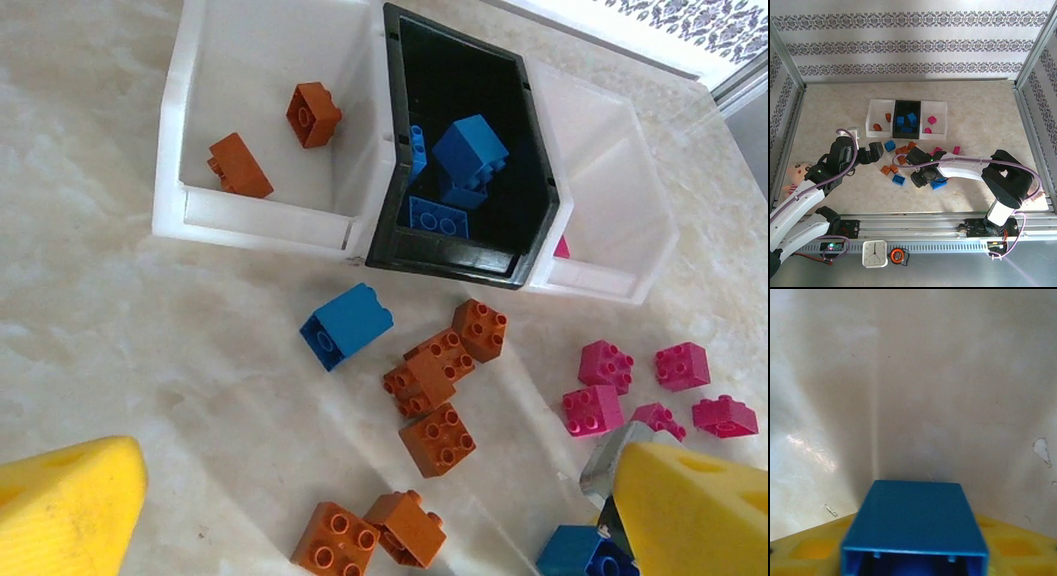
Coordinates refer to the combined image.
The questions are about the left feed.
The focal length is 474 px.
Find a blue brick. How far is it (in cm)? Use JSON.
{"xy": [349, 325], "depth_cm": 26.6}
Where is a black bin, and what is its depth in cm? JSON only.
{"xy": [390, 229], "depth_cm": 28.4}
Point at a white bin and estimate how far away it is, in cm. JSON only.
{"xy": [174, 180], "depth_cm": 23.7}
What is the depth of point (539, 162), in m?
0.32
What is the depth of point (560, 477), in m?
0.32
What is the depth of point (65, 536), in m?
0.07
